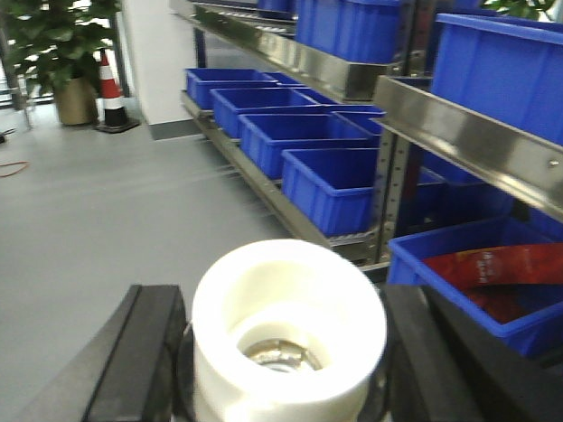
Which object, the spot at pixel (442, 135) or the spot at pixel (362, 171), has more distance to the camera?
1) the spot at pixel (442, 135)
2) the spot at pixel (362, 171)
2

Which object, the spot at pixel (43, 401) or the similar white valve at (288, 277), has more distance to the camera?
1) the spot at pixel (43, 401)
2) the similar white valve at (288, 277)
2

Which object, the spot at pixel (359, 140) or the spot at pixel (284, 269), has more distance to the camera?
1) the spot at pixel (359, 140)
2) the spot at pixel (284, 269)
1

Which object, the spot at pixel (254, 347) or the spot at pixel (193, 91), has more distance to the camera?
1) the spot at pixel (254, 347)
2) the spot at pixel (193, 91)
2

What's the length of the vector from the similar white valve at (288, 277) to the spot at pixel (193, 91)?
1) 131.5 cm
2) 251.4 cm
2

